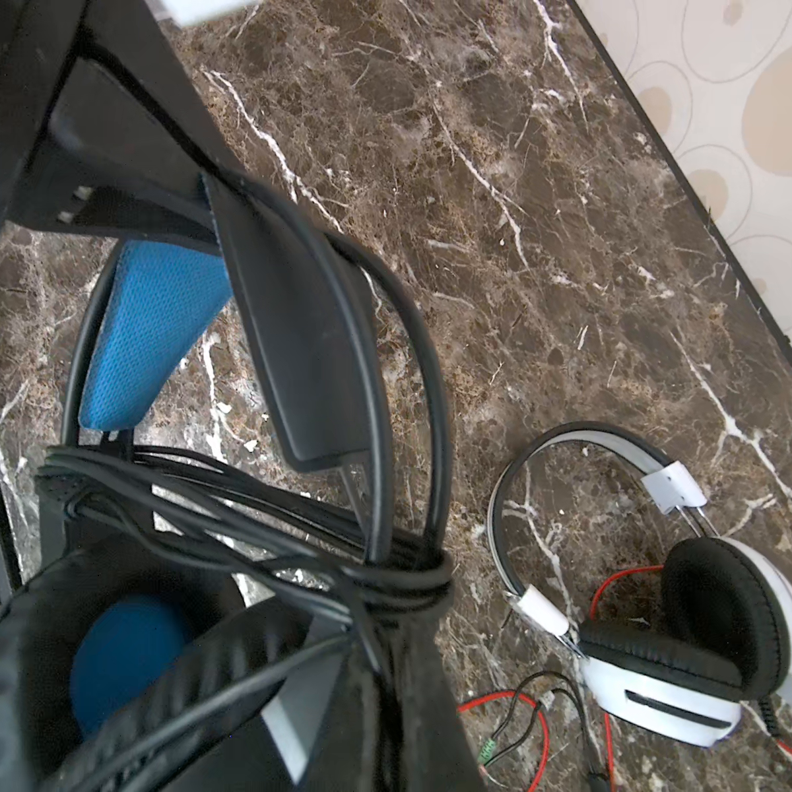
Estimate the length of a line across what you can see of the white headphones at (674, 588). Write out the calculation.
Physical size ≈ 14.4 cm
Endpoints: (581, 672), (731, 538)
Size in pixels = √((731 - 581)² + (672 - 538)²) = 201 px
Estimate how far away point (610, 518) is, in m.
0.391
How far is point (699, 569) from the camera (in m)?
0.334
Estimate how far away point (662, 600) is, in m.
0.372
